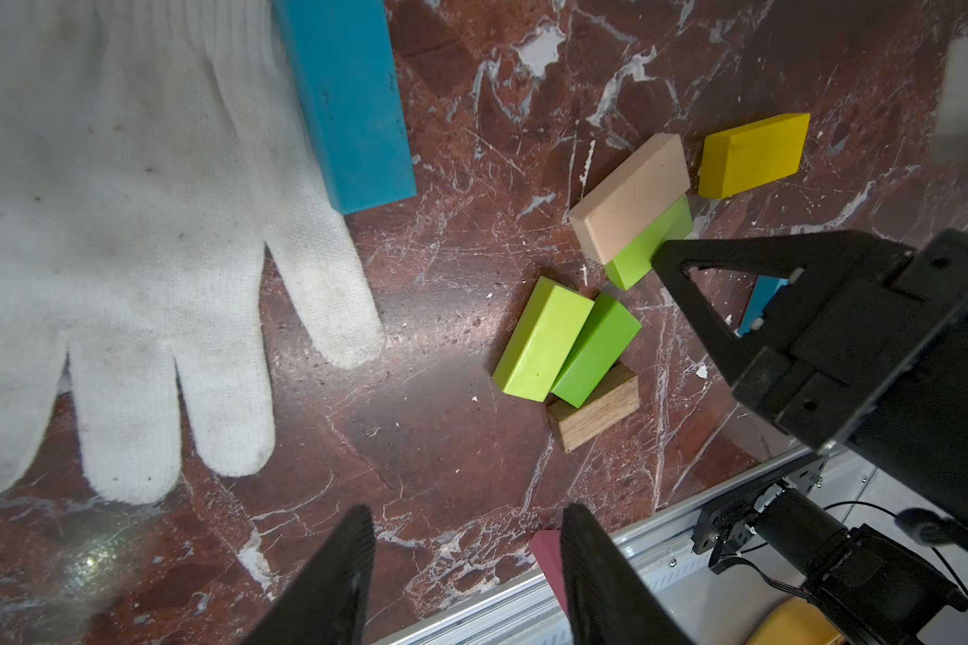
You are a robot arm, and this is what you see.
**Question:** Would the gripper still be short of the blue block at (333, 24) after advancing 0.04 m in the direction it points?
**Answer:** Yes.

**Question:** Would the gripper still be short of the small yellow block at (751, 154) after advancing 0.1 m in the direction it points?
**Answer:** Yes.

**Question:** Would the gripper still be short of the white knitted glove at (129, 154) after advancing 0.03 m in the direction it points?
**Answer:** Yes.

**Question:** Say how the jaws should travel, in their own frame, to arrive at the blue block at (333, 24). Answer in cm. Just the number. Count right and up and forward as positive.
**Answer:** (-3.9, 11.1, 7.0)

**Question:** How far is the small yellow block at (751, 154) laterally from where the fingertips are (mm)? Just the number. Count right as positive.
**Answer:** 152

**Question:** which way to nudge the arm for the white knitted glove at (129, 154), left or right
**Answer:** left

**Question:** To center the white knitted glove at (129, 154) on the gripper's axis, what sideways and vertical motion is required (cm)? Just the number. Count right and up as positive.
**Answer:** (-10.2, 7.9)

